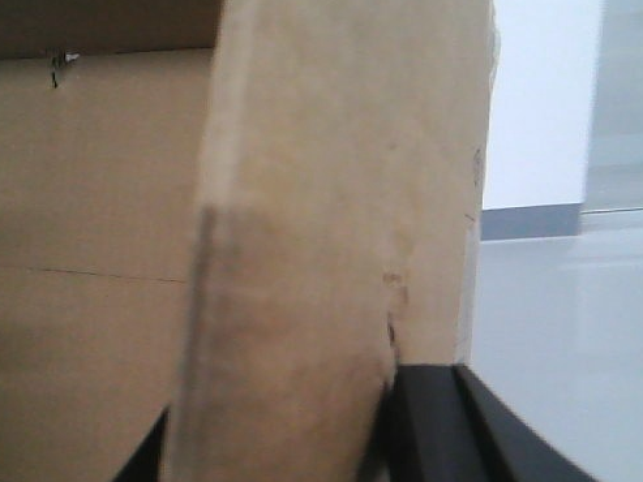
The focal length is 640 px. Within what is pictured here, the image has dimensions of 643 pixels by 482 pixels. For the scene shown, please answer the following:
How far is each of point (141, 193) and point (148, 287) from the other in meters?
0.054

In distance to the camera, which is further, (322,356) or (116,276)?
(116,276)

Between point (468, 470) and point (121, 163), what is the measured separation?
1.105 feet

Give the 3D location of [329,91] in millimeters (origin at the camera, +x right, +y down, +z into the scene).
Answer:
(1, -19, 84)

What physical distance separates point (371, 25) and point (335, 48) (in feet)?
0.049

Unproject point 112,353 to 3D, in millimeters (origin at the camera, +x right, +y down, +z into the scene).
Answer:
(-119, 65, 374)

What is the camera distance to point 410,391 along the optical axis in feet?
0.313

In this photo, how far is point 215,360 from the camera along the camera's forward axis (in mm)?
62

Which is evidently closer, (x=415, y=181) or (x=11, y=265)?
(x=415, y=181)

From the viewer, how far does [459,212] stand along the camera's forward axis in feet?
0.566

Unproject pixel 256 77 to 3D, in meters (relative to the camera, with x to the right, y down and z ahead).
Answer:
(-0.007, -0.017, 0.068)

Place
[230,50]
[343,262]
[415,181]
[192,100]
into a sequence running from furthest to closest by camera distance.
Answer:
[192,100] → [415,181] → [343,262] → [230,50]

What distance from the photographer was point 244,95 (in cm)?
6.6

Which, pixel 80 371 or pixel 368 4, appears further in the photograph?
pixel 80 371

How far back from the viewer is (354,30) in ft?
0.300

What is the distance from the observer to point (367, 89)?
0.319 feet

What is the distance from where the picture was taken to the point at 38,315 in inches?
15.44

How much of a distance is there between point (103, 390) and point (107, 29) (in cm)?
20.1

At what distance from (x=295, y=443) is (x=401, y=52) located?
0.227 feet

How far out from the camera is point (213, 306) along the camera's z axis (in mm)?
61

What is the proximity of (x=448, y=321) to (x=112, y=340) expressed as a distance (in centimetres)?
25.9

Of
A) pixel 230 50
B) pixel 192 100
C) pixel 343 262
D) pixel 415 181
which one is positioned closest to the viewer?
pixel 230 50

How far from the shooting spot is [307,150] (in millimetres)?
77
